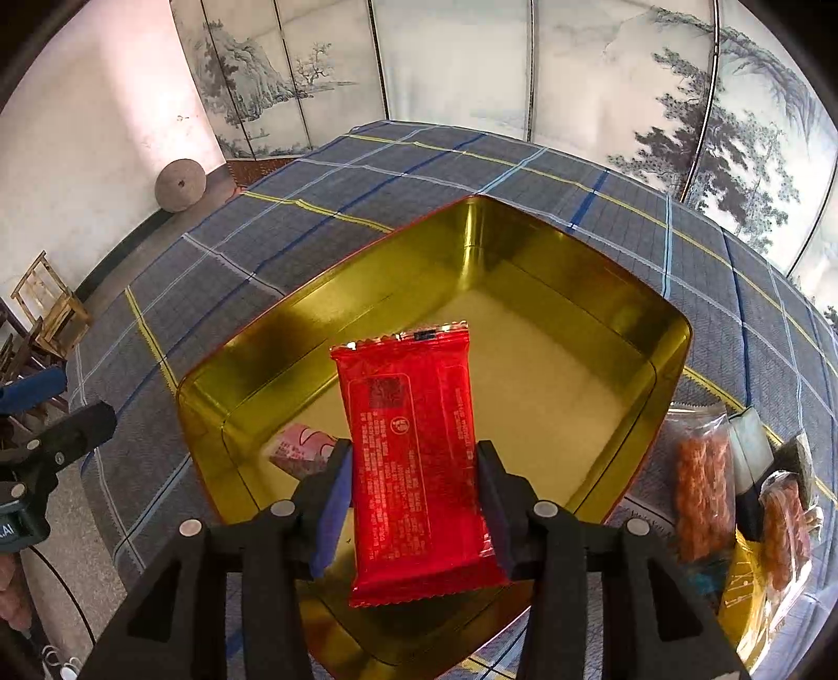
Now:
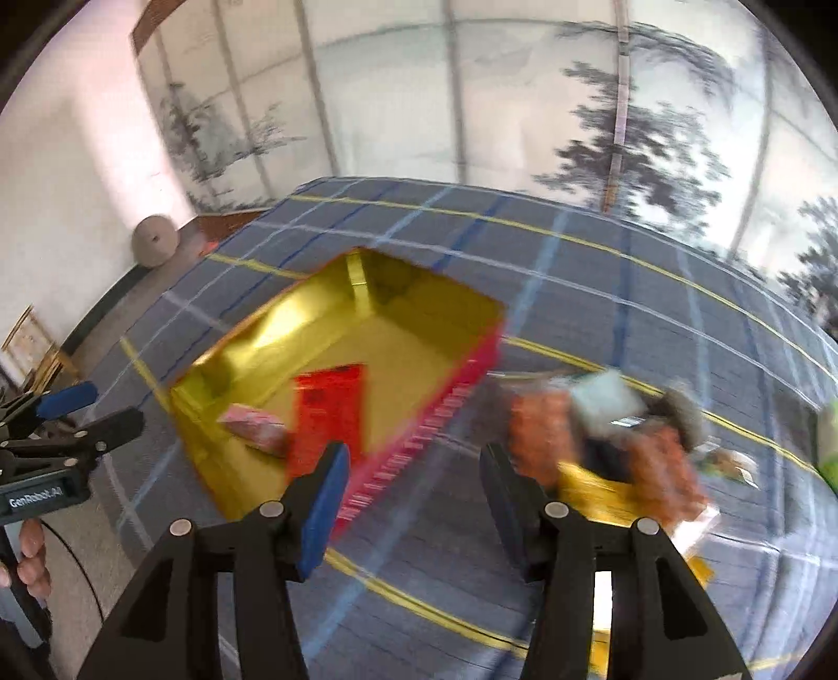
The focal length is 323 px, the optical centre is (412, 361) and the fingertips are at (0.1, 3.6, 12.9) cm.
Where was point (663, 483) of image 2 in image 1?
[789, 545]
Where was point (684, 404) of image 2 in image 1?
[805, 459]
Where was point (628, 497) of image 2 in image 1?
[759, 558]
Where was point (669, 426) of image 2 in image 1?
[797, 483]
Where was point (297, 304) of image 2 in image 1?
[380, 263]
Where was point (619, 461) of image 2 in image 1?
[760, 519]
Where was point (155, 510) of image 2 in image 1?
[156, 535]
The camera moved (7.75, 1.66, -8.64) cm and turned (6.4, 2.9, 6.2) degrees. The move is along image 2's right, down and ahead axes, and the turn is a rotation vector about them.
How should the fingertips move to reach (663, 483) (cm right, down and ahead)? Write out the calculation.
Same point in image 1: (789, 545)
Lens distortion: too large to triangulate
Depth by eye ~ 14.1 cm
Right of the camera ~ 15.3 cm
Down from the camera ~ 7.4 cm
From the fingertips = (right, down, depth) - fingertips = (15.3, 7.4, 14.1) - (0.1, 3.6, 12.9) = (15.2, 3.8, 1.2) cm
Between the fingers? no
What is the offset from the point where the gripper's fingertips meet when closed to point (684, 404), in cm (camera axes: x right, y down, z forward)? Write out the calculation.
Same point in image 1: (805, 459)
Lens distortion: too large to triangulate
Depth by eye ~ 17.1 cm
Right of the camera ~ 19.8 cm
Down from the camera ~ 3.1 cm
From the fingertips = (right, down, depth) - fingertips = (19.8, 3.1, 17.1) - (0.1, 3.6, 12.9) = (19.7, -0.5, 4.2) cm
Between the fingers? no
